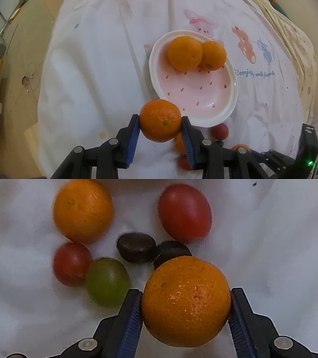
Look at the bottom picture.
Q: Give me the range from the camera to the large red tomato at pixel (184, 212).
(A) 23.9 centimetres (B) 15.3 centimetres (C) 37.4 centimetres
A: B
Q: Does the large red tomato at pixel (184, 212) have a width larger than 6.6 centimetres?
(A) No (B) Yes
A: A
